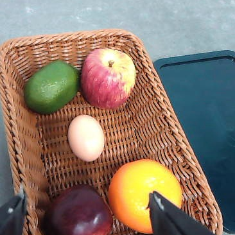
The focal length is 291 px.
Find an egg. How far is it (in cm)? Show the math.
Pixel: (86, 137)
Endpoints: (86, 115), (86, 161)
Apparent span = 161 - 115 = 46 px
Real span ≈ 5.7 cm
Depth = focal length × real span / apparent span = 291 × 5.7 / 46 = 36.1 cm
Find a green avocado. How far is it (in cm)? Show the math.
Pixel: (51, 86)
Endpoints: (28, 107), (75, 68)
Apparent span = √((75 - 28)² + (107 - 68)²) = 61 px
Real span ≈ 7.8 cm
Depth = focal length × real span / apparent span = 291 × 7.8 / 61 = 37.2 cm
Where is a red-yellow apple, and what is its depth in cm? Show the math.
Pixel: (108, 78)
Endpoints: (104, 108), (111, 49)
Apparent span = √((111 - 104)² + (108 - 49)²) = 59 px
Real span ≈ 7.7 cm
Depth = focal length × real span / apparent span = 291 × 7.7 / 59 = 38.0 cm
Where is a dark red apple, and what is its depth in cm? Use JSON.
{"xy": [77, 218], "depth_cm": 27.5}
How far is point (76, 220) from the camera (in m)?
0.275
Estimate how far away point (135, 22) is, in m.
0.515
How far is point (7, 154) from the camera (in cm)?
37.2
